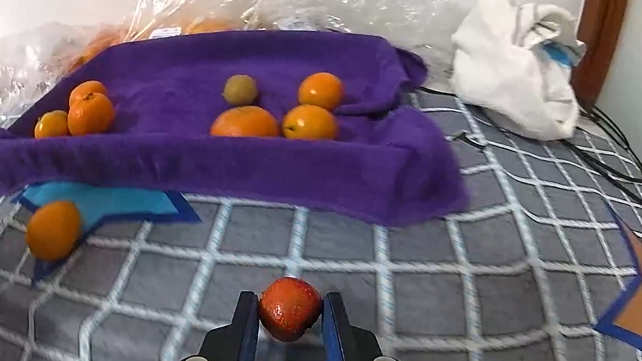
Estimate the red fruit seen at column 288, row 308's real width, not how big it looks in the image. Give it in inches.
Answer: Around 0.9 in across.
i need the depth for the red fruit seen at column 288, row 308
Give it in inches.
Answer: About 4.2 in.
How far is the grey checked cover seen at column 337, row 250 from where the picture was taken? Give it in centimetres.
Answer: Roughly 16.2 cm from the viewpoint.
